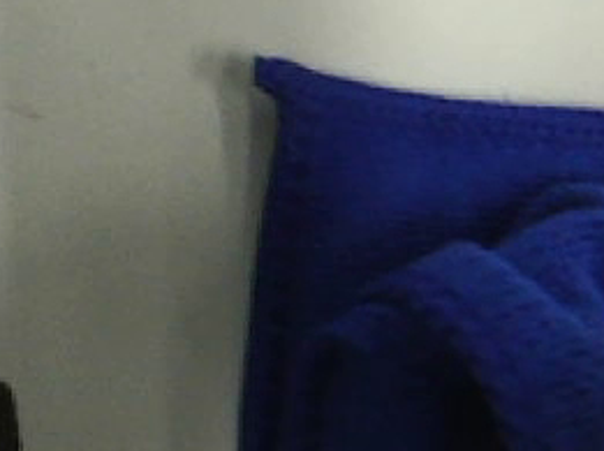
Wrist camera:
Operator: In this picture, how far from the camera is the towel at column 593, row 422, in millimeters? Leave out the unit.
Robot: 128
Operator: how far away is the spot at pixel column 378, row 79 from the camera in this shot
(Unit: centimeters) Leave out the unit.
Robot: 16.1
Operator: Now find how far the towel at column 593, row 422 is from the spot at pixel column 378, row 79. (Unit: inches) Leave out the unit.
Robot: 2.3
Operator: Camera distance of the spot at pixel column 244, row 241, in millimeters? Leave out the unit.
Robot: 158
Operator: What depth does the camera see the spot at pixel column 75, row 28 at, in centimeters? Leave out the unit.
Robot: 15.1
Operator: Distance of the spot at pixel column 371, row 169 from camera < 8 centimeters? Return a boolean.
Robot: false
